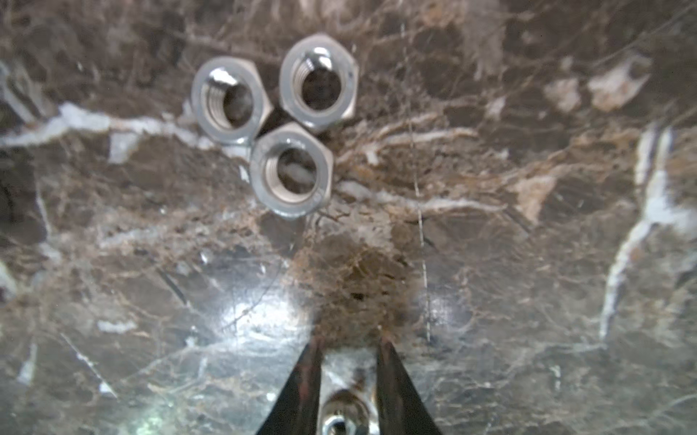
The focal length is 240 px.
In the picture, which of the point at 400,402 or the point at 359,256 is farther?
the point at 359,256

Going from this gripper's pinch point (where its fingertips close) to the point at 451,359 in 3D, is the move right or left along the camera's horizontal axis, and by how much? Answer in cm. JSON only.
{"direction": "right", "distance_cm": 4.0}

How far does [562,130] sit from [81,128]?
0.509ft

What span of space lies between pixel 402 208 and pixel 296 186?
3.6cm

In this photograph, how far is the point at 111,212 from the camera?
8.7 cm

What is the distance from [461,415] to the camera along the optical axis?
0.103 metres

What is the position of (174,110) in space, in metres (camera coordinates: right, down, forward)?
(-0.056, -0.031, 0.078)

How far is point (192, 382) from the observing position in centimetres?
10.4

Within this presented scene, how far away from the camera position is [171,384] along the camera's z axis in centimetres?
10.5

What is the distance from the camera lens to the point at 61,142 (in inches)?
3.23

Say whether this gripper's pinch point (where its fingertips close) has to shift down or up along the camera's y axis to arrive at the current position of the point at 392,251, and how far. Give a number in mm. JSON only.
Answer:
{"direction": "up", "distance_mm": 39}

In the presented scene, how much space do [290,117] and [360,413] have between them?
112mm

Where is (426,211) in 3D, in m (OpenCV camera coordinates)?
(0.027, -0.001, 0.083)

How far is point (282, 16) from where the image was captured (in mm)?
71

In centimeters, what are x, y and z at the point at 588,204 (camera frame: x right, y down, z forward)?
(8.0, -0.3, 8.0)

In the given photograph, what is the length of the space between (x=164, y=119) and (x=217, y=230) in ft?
0.123

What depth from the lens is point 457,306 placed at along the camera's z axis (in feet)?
0.298

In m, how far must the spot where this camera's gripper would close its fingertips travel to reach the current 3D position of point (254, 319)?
0.039

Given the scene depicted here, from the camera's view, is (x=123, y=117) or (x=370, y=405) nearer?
(x=123, y=117)

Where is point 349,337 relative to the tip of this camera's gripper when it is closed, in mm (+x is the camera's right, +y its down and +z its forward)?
(0, -6, 1)

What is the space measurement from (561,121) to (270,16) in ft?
0.303

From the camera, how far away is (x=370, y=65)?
0.073m

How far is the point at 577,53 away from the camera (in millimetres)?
70

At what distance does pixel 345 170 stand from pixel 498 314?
76 mm

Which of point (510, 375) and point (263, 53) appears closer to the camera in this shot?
point (263, 53)
